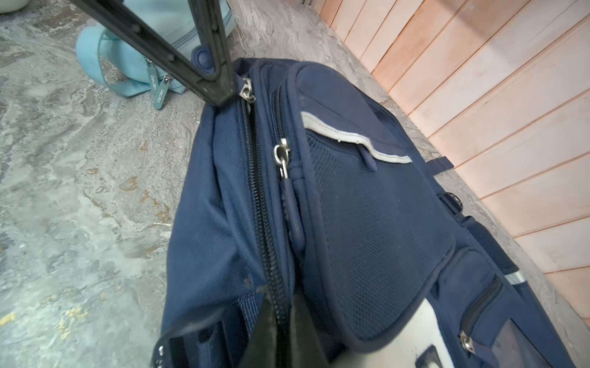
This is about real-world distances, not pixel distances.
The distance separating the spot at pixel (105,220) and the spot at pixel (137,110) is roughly 13 centimeters.
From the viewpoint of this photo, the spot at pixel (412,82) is 45 centimeters away.
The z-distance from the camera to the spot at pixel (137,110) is 24 centimeters.
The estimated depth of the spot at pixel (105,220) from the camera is 18 centimeters.
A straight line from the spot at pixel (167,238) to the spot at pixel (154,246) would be 1 centimeter long.
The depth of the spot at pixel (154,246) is 18 centimeters.
